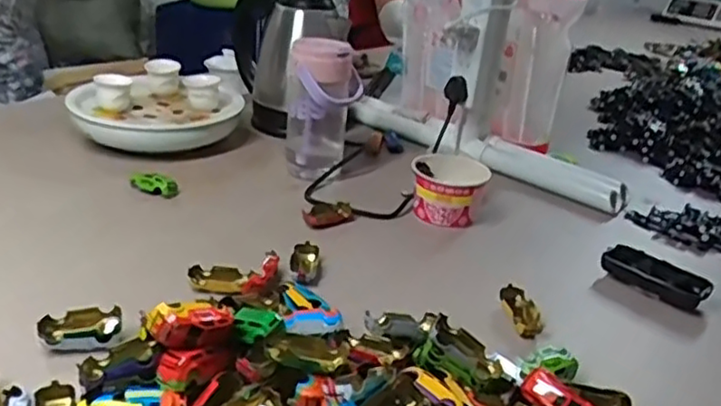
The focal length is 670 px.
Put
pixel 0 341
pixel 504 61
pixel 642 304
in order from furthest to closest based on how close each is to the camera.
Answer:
1. pixel 504 61
2. pixel 642 304
3. pixel 0 341

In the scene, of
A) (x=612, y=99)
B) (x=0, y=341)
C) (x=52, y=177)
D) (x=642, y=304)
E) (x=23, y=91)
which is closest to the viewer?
(x=0, y=341)

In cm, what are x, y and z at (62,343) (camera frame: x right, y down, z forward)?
(-24.4, 11.5, 54.8)

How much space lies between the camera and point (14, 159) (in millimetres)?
875

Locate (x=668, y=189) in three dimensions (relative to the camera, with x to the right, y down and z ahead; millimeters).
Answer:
(400, -17, 867)

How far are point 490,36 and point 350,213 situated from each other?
33.0 centimetres

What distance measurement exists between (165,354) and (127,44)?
83.84 inches

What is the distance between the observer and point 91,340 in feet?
1.806

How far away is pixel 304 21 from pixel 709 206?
623mm

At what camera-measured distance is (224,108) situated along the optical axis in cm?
101.5

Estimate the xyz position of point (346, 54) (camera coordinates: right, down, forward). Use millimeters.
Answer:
(-18, -188, 851)

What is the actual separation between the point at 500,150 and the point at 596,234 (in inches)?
7.62

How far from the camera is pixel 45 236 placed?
2.403 feet

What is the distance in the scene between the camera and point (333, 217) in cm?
81.4

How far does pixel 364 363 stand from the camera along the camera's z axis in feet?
1.782

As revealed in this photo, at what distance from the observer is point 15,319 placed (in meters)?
0.590

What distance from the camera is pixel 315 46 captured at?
83.6 cm

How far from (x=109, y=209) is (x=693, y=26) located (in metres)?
0.993

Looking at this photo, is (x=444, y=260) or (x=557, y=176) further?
(x=557, y=176)

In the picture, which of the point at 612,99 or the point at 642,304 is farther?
the point at 612,99

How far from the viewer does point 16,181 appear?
83.0cm

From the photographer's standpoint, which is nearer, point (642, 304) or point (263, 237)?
point (642, 304)

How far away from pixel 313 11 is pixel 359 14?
2.965 feet
